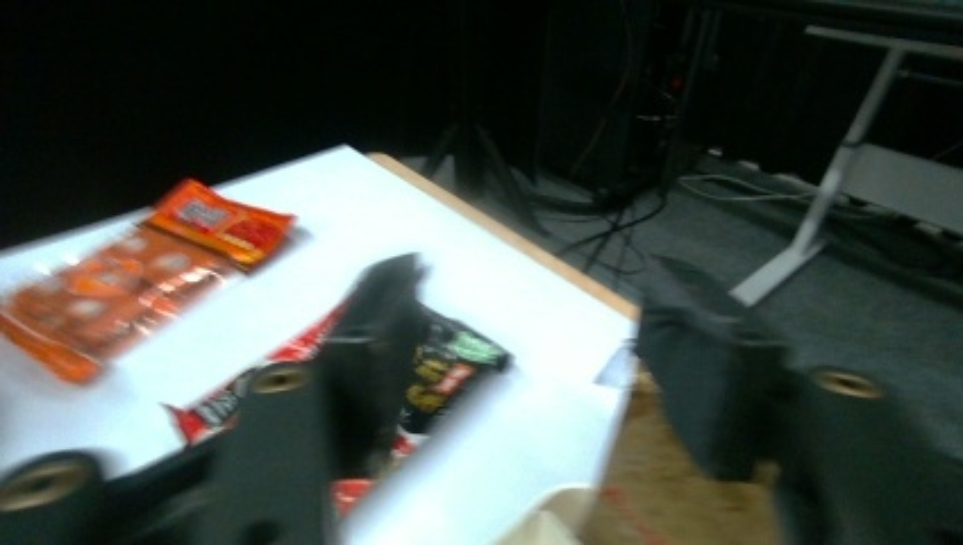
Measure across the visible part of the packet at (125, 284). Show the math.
Actual size ~ 24.8 cm
Endpoints: (27, 353), (242, 204)
Size in the image = sqrt((242 - 27)**2 + (353 - 204)**2) = 262 px
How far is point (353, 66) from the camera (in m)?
1.38
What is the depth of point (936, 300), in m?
1.42
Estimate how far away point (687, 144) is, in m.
1.68
